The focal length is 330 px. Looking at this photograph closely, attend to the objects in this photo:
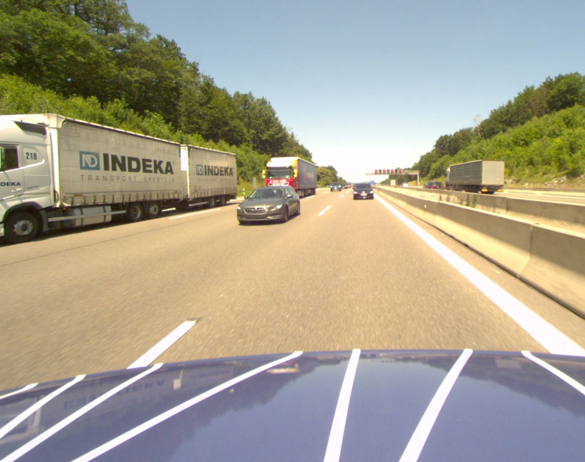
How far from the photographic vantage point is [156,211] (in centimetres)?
1796

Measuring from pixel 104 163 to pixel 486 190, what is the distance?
34.4 meters

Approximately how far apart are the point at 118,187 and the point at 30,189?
11.6 ft

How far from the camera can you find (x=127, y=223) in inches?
646

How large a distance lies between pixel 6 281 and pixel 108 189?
25.8ft

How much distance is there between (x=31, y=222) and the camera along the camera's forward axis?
471 inches

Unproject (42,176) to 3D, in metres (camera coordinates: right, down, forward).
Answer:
(-7.63, -1.84, 12.03)

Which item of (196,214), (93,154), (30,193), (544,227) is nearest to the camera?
(544,227)

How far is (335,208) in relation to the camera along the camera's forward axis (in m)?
20.2

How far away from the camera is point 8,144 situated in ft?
36.3

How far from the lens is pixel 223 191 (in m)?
25.3

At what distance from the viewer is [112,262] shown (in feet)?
28.4

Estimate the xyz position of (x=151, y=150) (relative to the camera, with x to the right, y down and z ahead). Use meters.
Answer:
(-6.53, -3.99, 17.17)

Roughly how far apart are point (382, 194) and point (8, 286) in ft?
103

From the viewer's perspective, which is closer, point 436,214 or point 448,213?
point 448,213

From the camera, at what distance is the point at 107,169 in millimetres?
14542

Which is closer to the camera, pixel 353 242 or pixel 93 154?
pixel 353 242

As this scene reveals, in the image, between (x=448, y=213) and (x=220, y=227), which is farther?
(x=220, y=227)

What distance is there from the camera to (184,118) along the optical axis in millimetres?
70652

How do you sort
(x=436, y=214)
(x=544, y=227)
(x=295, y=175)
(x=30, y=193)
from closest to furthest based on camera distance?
(x=544, y=227) → (x=436, y=214) → (x=30, y=193) → (x=295, y=175)

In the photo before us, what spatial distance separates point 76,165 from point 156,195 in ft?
15.1

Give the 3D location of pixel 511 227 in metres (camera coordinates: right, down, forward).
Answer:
(6.81, -0.03, 9.20)

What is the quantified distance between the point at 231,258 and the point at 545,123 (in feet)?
254
